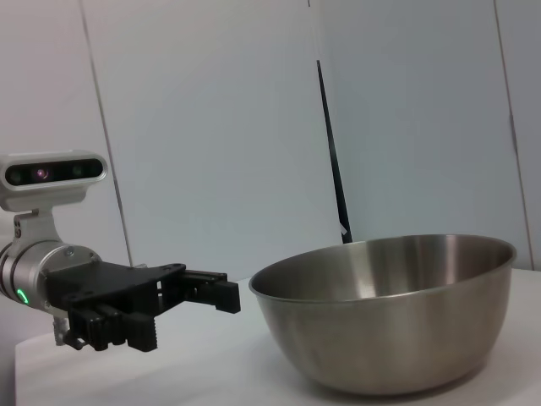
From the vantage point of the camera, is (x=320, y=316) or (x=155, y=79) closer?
(x=320, y=316)

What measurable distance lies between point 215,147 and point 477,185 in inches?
16.55

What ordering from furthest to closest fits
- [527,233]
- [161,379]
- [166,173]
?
[166,173] → [527,233] → [161,379]

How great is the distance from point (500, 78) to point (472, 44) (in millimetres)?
61

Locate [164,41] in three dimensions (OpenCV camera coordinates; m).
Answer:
(-0.181, -0.262, 0.832)

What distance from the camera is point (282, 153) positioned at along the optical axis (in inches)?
36.65

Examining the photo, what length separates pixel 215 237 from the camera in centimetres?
87.2

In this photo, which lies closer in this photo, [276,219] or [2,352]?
[2,352]

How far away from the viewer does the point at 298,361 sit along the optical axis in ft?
1.354

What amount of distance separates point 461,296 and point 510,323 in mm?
183

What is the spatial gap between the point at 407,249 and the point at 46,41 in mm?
596

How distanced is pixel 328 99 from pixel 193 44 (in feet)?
0.879

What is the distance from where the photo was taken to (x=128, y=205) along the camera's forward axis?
814 mm

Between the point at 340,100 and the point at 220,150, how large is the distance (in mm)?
242

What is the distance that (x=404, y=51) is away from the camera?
78.2cm

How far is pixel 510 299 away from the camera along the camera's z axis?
572 millimetres

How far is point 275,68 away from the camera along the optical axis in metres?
0.920

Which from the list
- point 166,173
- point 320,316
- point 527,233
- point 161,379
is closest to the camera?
point 320,316

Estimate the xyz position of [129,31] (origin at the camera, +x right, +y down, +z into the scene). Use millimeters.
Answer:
(-229, -270, 809)

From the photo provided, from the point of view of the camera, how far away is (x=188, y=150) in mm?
853

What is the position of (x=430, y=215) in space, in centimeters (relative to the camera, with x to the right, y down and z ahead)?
(24.3, 1.7, 80.9)

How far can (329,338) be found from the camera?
0.379m

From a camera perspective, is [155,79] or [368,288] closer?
[368,288]
